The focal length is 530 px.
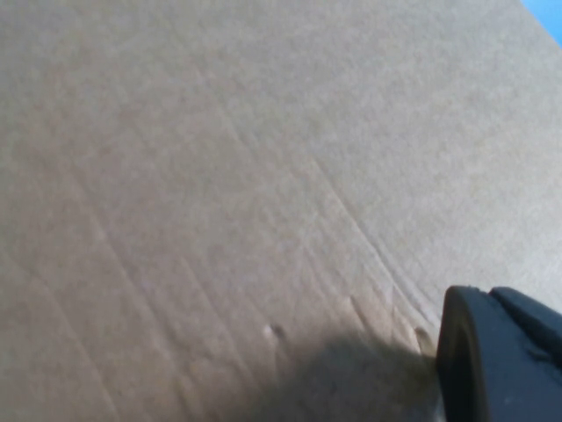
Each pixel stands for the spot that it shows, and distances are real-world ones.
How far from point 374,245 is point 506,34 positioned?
151 mm

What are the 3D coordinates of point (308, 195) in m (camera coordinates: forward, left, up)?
(0.125, -0.006, 0.005)

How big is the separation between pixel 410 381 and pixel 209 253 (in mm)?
48

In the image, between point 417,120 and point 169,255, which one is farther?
point 417,120

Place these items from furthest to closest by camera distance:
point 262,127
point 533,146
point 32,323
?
1. point 533,146
2. point 262,127
3. point 32,323

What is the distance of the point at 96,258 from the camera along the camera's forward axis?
93mm

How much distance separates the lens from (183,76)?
5.04 inches

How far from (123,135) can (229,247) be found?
3.2 centimetres

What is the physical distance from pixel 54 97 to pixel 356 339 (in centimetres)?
7.8

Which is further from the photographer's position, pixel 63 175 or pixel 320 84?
pixel 320 84

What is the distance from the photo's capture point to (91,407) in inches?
3.15

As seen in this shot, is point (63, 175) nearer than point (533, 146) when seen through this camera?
Yes

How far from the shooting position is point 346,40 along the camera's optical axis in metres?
0.17

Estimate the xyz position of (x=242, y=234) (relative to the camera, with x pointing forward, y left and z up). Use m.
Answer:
(0.110, 0.008, -0.004)

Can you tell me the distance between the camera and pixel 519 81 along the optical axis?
209 millimetres

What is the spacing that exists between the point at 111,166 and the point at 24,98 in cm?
2.1

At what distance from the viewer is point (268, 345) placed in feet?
0.33

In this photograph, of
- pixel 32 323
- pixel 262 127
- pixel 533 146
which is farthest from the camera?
pixel 533 146

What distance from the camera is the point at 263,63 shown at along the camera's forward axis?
14.4 centimetres

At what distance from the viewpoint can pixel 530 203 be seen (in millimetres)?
167

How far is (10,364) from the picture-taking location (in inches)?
3.08

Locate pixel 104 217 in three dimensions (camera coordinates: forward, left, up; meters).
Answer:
(0.098, 0.033, 0.000)

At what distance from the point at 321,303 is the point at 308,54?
8.0 cm
